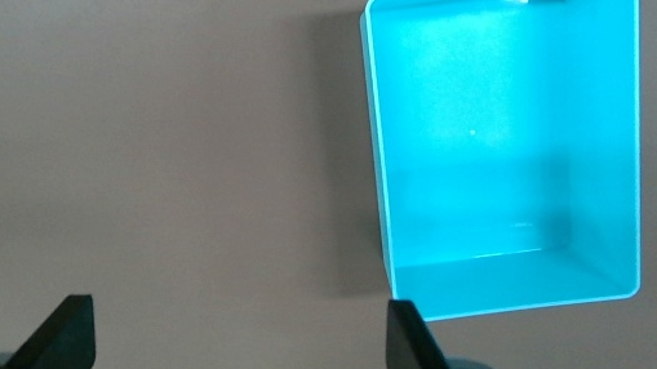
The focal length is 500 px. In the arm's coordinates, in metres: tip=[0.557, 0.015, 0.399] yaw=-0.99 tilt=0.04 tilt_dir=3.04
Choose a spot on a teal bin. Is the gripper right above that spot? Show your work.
Teal bin: at (377, 164)
Where the gripper would land: (273, 126)
Error right in the image ≈ 0.110 m
Error up in the image ≈ -0.036 m
Image right, in the arm's axes = (cos(yaw), sin(yaw)) = (cos(-0.99), sin(-0.99)) = (0.549, -0.836)
Image up, in the arm's axes = (-sin(yaw), cos(yaw)) = (0.836, 0.549)
Move = error right * image right + error up * image up = 0.110 * (0.549, -0.836) + (-0.036) * (0.836, 0.549) = (0.030, -0.112) m
New position = tip + move = (0.557, 0.015) + (0.030, -0.112) = (0.587, -0.097) m
Distance to move = sqrt(0.030^2 + (-0.112)^2) = 0.116 m
Lined up (within 0.02 m)? 0.116 >= 0.02, so no
